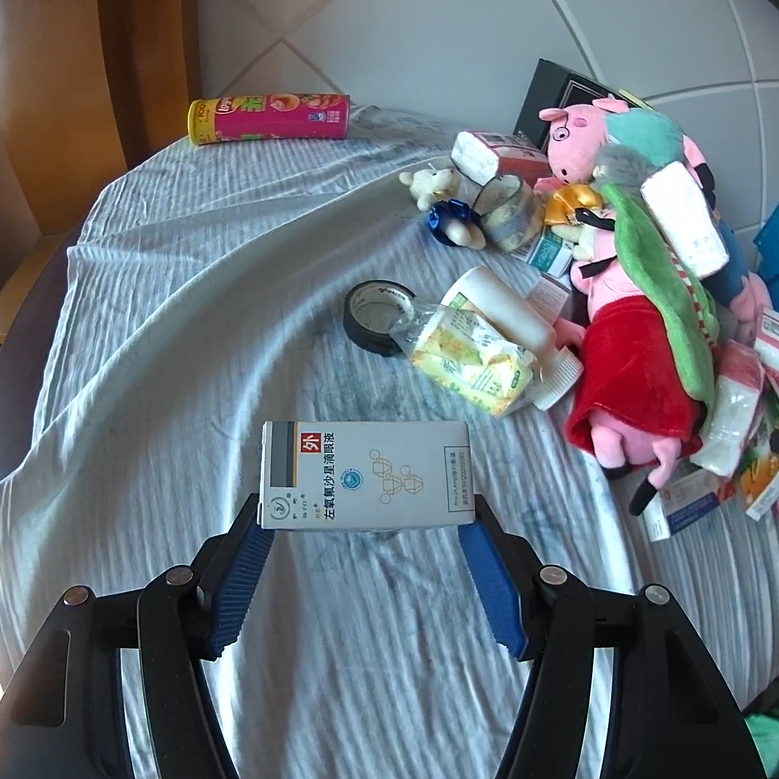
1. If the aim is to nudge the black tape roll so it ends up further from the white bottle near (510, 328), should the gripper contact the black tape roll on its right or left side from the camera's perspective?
right
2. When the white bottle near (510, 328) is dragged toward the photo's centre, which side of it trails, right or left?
right
